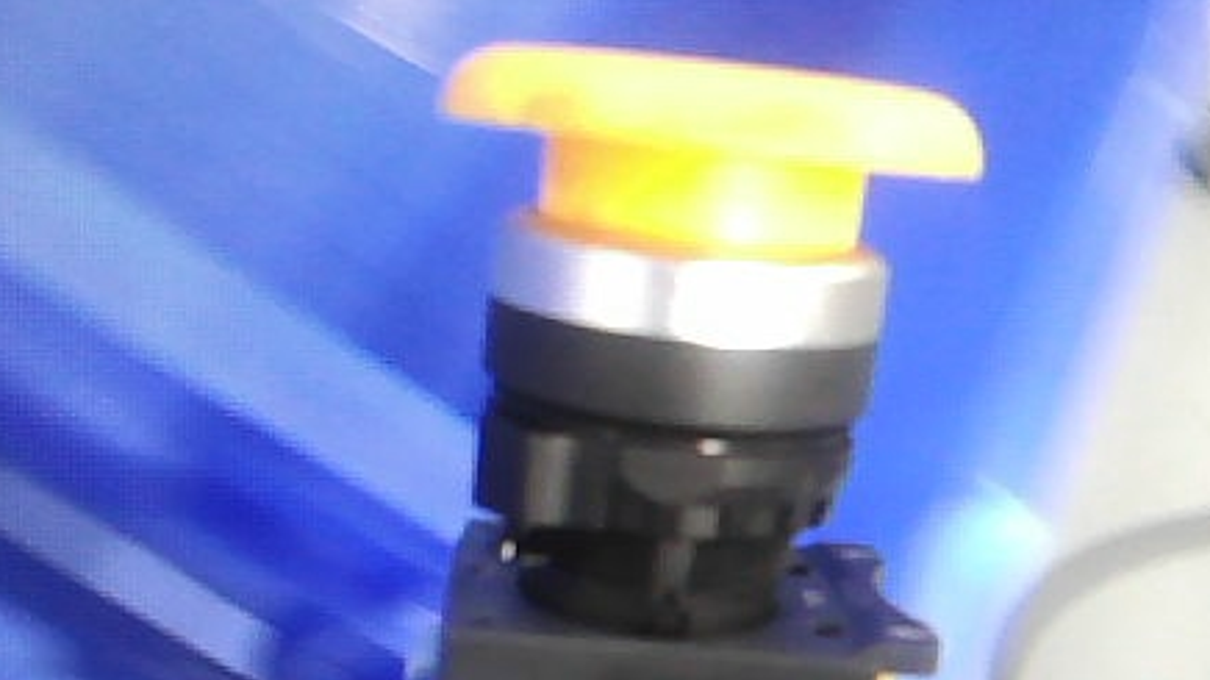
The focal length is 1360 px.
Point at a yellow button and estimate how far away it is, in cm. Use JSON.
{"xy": [678, 154], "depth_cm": 9.0}
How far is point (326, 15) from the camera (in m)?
0.36
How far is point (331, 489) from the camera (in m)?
0.18
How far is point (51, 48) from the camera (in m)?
0.33
